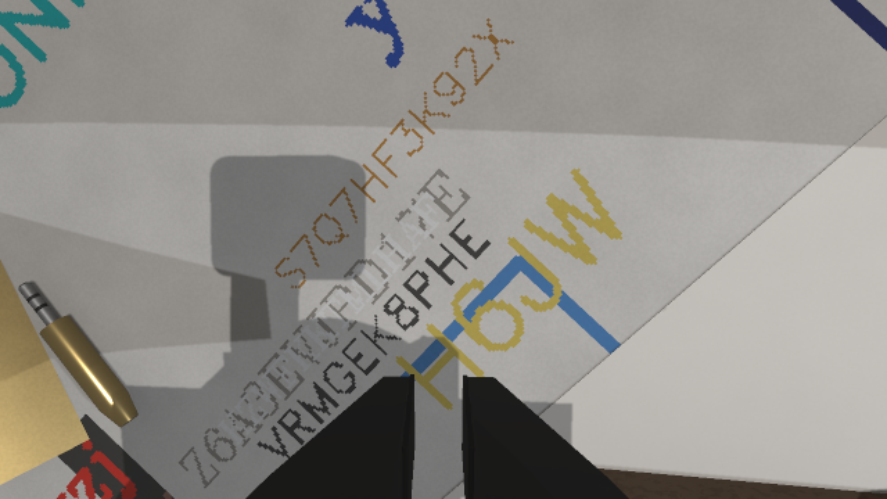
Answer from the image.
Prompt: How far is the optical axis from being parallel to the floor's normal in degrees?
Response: 13 degrees

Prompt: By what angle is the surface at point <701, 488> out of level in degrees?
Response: 90 degrees

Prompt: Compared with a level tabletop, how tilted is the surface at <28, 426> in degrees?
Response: 45 degrees

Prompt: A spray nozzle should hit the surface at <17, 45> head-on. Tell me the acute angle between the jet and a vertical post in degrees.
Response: 0 degrees

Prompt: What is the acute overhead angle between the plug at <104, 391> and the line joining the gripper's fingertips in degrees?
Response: 51 degrees

